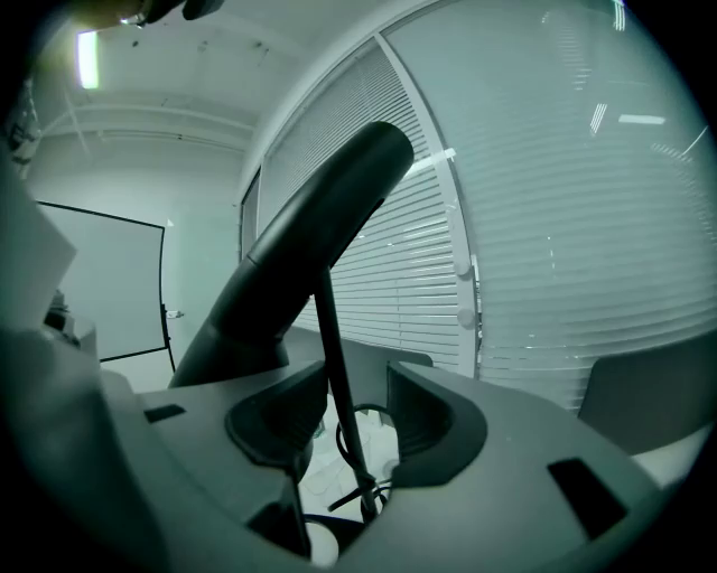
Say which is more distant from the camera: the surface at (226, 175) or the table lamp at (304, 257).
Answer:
the surface at (226, 175)
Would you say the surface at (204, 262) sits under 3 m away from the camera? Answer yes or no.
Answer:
yes
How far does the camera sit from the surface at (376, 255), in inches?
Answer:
18.2 in
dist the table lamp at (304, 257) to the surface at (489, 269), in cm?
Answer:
33.3 cm
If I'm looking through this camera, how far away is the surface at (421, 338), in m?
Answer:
0.374 m
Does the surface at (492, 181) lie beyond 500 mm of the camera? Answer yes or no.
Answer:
no
